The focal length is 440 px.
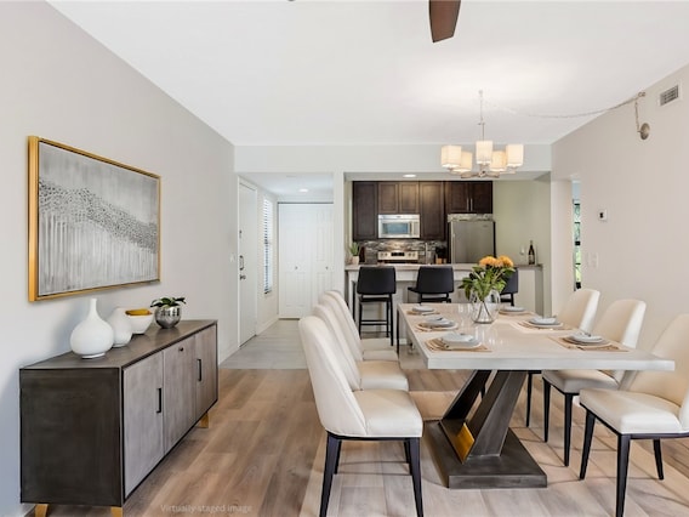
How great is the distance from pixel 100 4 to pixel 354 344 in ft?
8.05

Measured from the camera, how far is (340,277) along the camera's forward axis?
532 cm

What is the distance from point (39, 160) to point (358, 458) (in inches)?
90.9

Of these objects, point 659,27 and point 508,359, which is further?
point 659,27

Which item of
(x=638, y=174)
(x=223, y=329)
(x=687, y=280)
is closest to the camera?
(x=687, y=280)

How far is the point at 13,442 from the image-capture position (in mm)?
1941

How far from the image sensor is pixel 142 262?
3010 millimetres

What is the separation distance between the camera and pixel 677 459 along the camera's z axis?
2527 millimetres

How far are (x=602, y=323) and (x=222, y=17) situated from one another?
2.95 metres

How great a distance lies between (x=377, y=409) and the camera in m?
2.06

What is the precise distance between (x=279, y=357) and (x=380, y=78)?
3.31 m

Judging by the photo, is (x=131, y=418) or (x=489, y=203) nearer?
(x=131, y=418)

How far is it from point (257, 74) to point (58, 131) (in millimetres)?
1354

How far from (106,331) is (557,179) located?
479 cm

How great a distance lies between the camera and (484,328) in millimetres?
2681

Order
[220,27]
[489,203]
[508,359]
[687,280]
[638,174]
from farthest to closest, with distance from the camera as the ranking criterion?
1. [489,203]
2. [638,174]
3. [687,280]
4. [220,27]
5. [508,359]

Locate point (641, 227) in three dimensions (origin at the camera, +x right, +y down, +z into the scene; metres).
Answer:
(2.35, -0.25, 3.45)

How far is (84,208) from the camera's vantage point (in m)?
2.39

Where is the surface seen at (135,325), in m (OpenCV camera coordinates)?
(-1.25, 0.40, 2.60)

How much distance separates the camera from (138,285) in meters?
2.97

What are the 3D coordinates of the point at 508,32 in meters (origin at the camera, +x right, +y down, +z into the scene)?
(0.94, -1.29, 2.48)

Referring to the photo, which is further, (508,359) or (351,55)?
(351,55)

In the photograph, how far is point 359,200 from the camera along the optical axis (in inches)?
292
